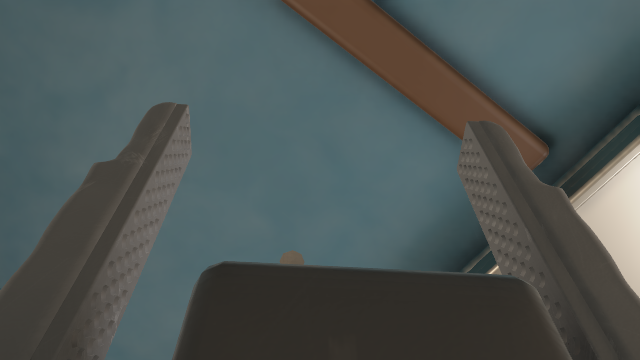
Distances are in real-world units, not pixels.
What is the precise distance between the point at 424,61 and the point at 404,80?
0.043 feet

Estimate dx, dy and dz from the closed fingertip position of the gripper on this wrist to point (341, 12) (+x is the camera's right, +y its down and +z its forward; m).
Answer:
(0.008, -0.065, 0.093)

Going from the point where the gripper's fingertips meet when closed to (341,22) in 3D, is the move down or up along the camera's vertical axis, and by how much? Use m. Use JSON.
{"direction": "up", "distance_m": 0.061}

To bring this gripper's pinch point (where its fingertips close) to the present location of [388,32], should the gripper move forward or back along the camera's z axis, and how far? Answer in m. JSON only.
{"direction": "forward", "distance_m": 0.098}

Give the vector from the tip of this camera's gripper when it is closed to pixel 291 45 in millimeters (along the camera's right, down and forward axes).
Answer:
(-16, -54, 112)

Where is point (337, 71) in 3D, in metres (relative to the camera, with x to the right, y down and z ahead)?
(0.009, -0.055, 0.287)

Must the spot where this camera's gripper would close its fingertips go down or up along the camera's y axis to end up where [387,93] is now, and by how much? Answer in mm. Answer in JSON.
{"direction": "up", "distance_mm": 32}

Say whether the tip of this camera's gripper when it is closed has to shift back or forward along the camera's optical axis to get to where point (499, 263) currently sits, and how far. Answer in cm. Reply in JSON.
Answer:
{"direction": "back", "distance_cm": 3.6}

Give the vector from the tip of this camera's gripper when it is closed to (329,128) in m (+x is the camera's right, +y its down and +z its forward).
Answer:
(0.003, -0.015, 0.134)

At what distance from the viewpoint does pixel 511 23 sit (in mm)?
274

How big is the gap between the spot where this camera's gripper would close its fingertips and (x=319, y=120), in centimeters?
13.3

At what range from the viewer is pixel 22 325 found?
3.30 inches

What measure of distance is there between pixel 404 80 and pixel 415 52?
0.015 meters

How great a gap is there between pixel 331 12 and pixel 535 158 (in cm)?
13.3

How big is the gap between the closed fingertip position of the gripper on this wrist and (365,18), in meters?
0.115

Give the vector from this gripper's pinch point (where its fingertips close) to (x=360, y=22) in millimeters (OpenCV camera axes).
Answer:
(17, -61, 95)

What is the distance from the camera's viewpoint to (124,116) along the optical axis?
0.983 feet

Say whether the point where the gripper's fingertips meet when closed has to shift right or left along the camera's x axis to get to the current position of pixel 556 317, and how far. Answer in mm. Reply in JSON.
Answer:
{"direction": "right", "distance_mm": 40}

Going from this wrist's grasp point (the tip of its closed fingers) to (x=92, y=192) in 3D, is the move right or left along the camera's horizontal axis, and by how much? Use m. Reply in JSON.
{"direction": "left", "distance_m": 0.050}

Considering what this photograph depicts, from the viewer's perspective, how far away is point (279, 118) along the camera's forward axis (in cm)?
30.0
